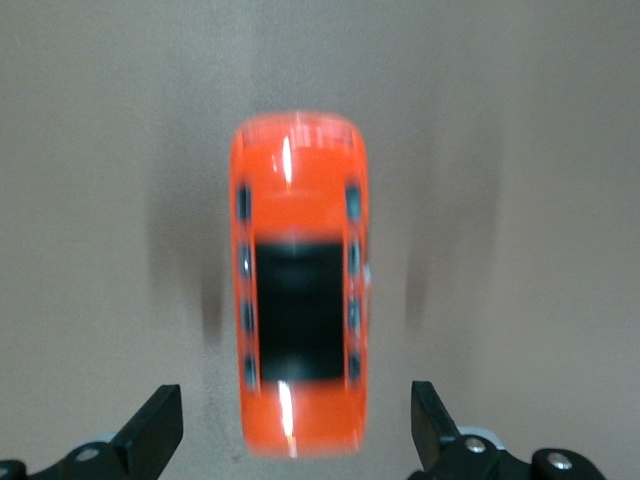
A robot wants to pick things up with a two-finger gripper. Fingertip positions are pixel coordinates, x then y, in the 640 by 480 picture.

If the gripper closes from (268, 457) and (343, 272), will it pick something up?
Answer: No

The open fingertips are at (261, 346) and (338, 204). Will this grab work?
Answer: No

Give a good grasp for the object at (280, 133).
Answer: [[216, 278], [379, 275]]

